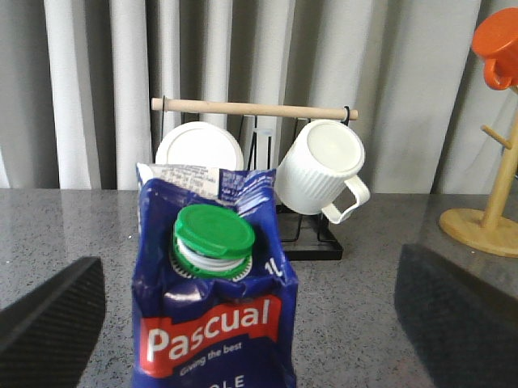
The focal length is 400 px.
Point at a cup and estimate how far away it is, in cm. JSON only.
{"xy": [324, 159], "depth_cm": 41.7}
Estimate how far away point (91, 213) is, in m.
0.540
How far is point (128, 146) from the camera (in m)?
0.596
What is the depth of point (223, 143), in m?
0.395
